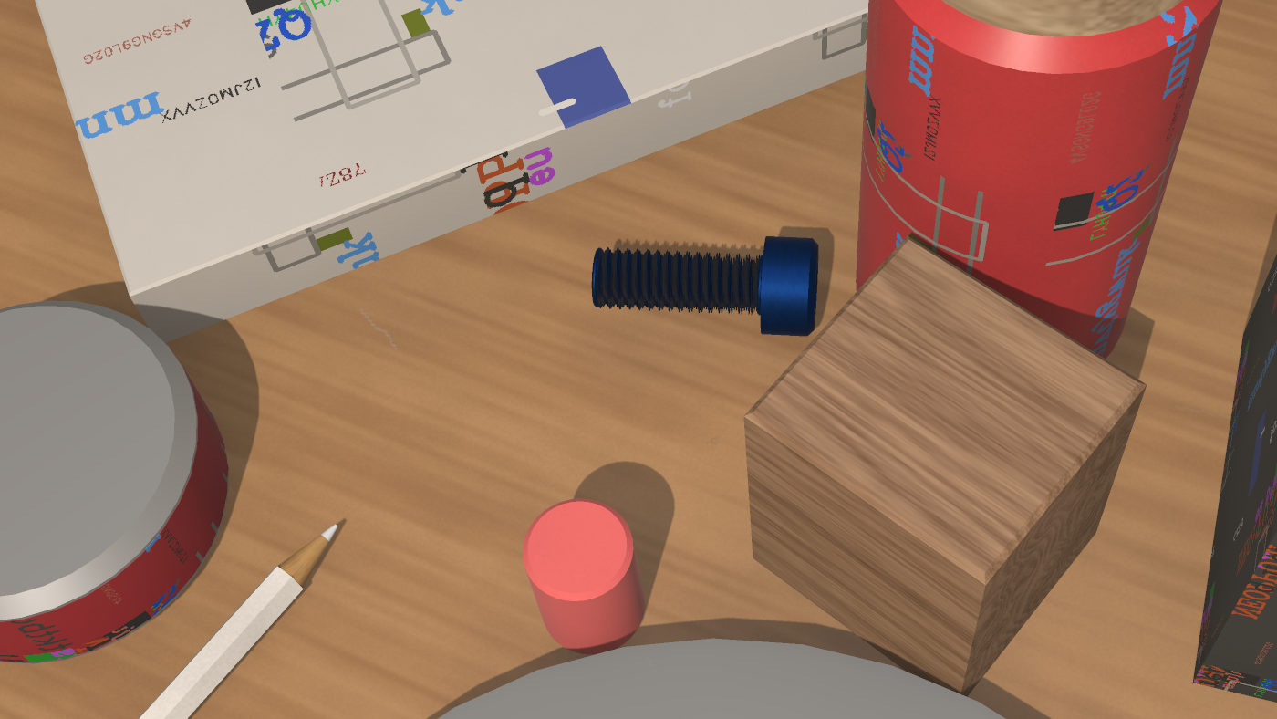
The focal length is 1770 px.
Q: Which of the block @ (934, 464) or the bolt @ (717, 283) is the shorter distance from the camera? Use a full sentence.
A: Between the bolt @ (717, 283) and the block @ (934, 464), the nearer to the camera turns out to be the block.
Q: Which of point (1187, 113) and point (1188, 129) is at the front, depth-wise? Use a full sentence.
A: Checking point (1187, 113) against point (1188, 129), the one with less depth is point (1187, 113).
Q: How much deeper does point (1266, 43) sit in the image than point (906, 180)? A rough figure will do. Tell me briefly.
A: The range offset of point (1266, 43) beyond point (906, 180) is 11 centimeters.
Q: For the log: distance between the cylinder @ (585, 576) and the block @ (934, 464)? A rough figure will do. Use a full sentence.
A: The straight-line distance between the cylinder @ (585, 576) and the block @ (934, 464) is 8 centimeters.
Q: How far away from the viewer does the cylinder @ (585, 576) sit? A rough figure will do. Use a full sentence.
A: From the viewpoint of this photo, the cylinder @ (585, 576) is 39 centimeters away.
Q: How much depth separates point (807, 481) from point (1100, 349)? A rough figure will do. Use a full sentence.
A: Subtracting the depth of point (807, 481) from that of point (1100, 349) gives 6 centimeters.
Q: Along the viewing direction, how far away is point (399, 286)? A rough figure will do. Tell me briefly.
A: The distance from the camera to point (399, 286) is 47 centimeters.
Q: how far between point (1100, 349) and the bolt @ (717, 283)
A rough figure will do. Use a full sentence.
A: The distance of point (1100, 349) from the bolt @ (717, 283) is about 9 centimeters.
